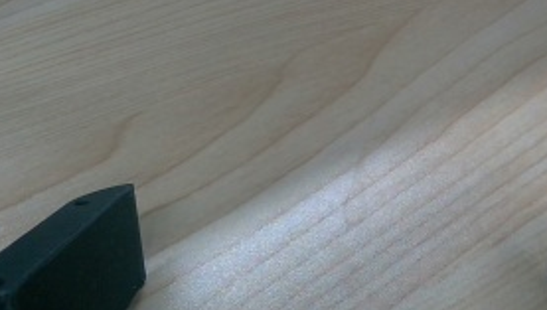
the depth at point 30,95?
around 161mm
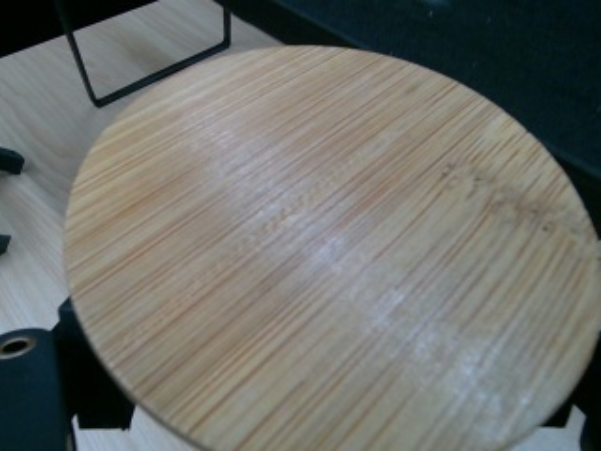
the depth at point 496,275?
around 73mm
